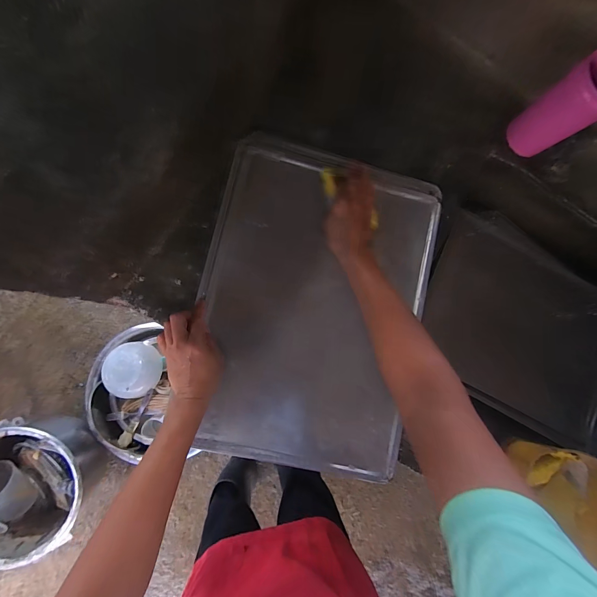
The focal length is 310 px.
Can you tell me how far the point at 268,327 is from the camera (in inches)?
18.16

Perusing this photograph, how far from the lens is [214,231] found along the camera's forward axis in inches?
17.87

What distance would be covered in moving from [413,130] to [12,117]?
1.743ft

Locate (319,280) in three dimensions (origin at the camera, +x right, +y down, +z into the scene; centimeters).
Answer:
(3.2, -2.7, 45.9)

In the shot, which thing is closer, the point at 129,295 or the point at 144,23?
the point at 144,23

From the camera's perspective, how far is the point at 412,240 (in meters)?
0.499

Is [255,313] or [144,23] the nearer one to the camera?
[144,23]

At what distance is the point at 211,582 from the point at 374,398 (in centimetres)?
40.0

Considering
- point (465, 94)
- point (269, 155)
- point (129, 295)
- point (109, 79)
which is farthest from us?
point (465, 94)

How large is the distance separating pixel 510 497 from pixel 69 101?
381 millimetres

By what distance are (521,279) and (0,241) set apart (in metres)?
0.983

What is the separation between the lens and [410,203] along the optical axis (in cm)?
49.9

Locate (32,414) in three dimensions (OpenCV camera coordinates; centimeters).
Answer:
(-92.4, 40.3, 106.3)

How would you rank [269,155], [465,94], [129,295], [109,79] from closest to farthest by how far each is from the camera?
[109,79], [129,295], [269,155], [465,94]

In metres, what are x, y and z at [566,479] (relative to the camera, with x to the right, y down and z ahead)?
(0.428, 0.290, 0.488)

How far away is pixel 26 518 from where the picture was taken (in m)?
0.904

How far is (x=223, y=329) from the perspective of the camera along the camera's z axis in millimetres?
446

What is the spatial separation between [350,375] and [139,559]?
319 millimetres

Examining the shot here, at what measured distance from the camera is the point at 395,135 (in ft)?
1.709

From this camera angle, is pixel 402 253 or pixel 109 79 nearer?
pixel 109 79

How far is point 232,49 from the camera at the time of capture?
0.367m

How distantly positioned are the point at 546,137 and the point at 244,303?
56.5 cm

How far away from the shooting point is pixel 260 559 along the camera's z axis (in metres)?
0.501
